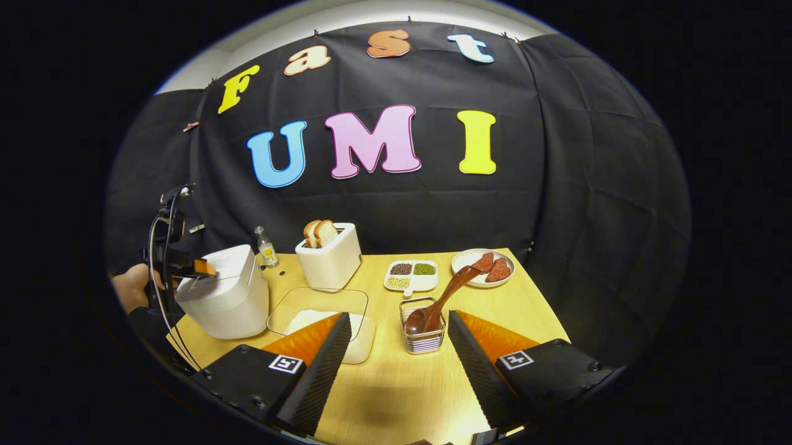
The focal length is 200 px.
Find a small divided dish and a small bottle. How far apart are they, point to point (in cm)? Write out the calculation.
Small divided dish: pixel (403, 280), depth ≈ 55.7 cm
Small bottle: pixel (262, 241), depth ≈ 64.9 cm
Difference across the image ≈ 56.2 cm
Depth difference = 64.9 - 55.7 = 9.2 cm
Total distance = √(difference across the image² + depth difference²) = √(56.2² + 9.2²) = 56.9 cm
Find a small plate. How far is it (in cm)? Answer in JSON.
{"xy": [466, 257], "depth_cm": 64.2}
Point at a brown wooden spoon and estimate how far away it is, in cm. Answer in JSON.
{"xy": [422, 322], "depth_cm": 31.6}
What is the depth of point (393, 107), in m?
0.617
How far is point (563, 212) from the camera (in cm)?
61.6
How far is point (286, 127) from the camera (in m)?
0.628
